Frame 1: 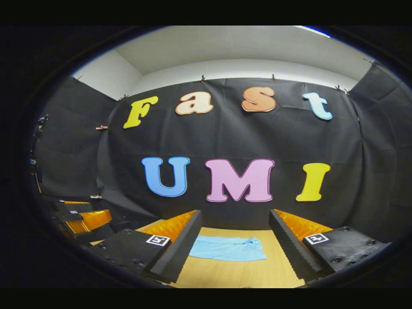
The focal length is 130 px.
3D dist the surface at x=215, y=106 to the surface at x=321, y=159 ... 74.1 cm
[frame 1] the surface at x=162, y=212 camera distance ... 85.4 cm
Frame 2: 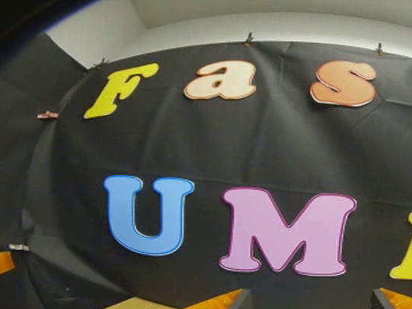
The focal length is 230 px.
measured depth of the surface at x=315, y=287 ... 53.3 cm
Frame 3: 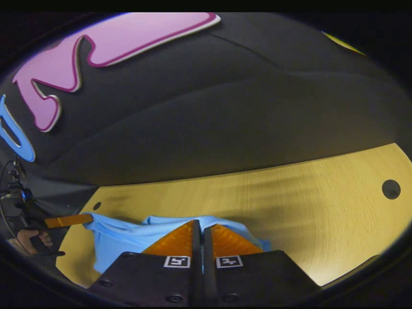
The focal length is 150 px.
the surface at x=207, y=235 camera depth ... 10.2 cm
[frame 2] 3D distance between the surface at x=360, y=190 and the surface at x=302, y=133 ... 25.1 cm
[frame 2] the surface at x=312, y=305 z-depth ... 52.6 cm
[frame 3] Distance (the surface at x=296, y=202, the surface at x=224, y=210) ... 15.2 cm
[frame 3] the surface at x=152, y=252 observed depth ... 7.2 cm
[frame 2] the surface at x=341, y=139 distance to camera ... 58.2 cm
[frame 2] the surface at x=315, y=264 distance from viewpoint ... 54.1 cm
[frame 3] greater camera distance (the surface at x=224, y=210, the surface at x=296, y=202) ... The surface at x=224, y=210
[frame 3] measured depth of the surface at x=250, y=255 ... 6.2 cm
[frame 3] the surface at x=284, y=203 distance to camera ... 23.3 cm
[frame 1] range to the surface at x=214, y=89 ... 75.1 cm
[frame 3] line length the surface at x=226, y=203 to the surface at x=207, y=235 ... 19.8 cm
